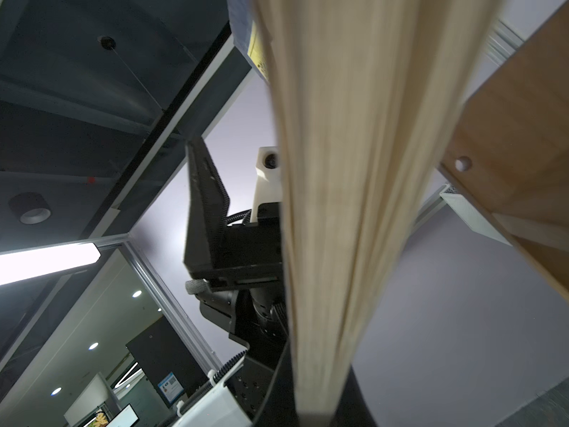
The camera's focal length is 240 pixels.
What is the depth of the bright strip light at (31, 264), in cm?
53.3
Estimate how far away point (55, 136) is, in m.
1.767
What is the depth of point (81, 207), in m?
2.138
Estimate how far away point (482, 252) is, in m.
0.516
